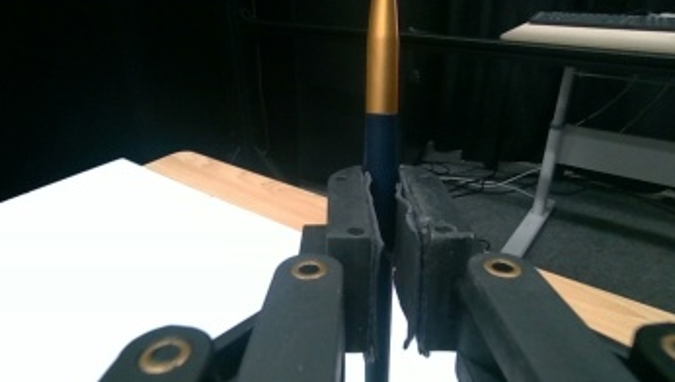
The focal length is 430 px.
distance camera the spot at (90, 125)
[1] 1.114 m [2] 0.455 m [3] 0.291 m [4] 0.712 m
[1]
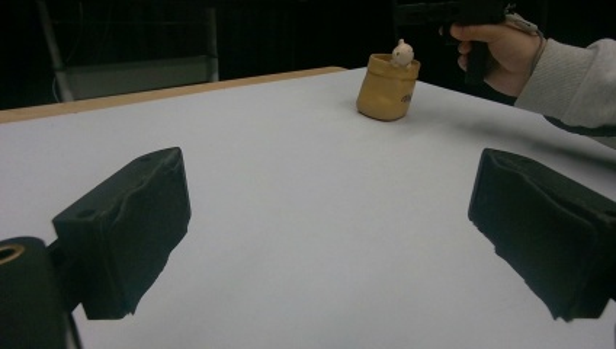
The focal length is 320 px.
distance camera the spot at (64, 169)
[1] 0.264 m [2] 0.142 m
[1]
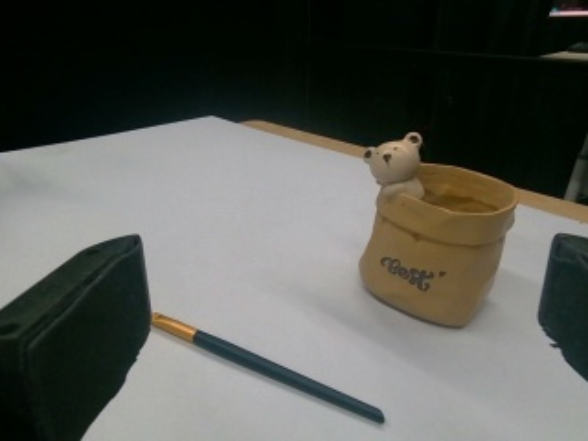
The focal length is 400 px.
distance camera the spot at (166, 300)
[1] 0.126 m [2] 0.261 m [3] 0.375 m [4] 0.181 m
[2]
